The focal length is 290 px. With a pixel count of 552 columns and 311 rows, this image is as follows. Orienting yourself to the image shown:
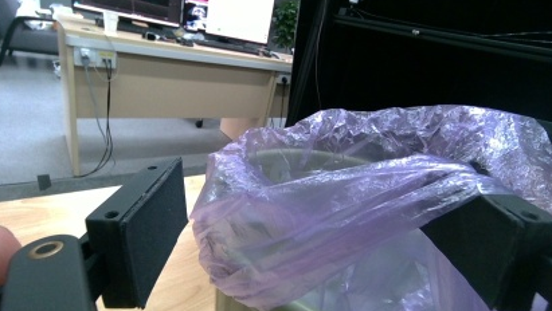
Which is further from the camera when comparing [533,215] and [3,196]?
[3,196]

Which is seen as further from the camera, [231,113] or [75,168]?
[231,113]

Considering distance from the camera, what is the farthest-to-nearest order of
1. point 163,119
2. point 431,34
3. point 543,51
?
point 163,119 → point 431,34 → point 543,51

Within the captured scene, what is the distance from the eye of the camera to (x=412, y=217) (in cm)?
8.3

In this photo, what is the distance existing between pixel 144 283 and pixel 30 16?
3.636m

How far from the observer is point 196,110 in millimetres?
1792

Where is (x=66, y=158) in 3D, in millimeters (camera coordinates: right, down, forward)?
(-1204, 19, 1660)

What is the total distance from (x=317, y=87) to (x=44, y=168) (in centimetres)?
152.4

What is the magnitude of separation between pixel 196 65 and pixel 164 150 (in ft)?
2.259

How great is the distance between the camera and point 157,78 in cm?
155.2

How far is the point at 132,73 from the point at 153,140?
0.743 metres

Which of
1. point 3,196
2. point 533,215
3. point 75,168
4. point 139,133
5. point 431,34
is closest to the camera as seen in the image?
point 533,215

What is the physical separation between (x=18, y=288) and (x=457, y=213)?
0.323ft

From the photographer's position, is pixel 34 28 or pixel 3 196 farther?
pixel 34 28

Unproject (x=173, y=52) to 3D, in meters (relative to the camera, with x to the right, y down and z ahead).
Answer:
(-0.539, -0.543, 1.536)

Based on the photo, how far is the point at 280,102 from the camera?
7.037 feet

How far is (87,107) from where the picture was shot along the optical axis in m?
1.413

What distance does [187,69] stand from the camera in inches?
64.26

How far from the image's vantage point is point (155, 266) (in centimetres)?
7.6

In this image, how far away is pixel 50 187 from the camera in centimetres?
142.3

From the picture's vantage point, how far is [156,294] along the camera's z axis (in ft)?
1.090

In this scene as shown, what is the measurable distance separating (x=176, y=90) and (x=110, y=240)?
1719mm

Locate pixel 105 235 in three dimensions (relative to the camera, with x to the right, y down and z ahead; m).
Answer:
(-0.037, 0.017, 0.062)
